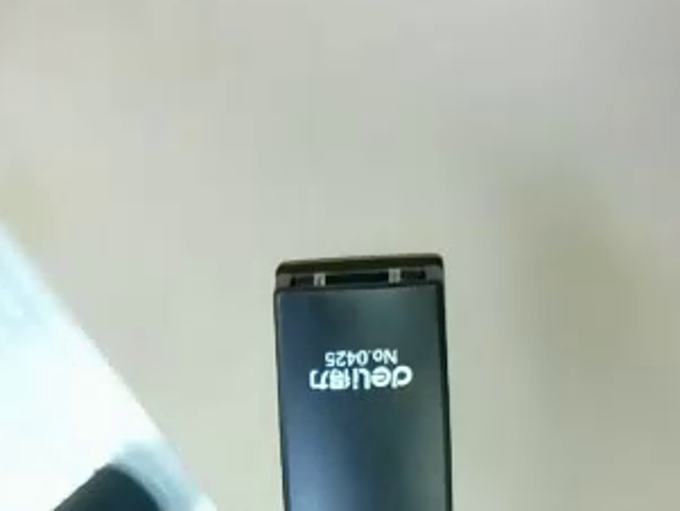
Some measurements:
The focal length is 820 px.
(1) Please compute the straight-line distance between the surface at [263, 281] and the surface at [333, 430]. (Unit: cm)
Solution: Best guess: 23.1 centimeters.
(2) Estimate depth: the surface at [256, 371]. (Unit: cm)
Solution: The surface at [256, 371] sits about 37.7 centimeters away.
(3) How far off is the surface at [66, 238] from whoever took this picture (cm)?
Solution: Somewhere near 39.7 centimeters.
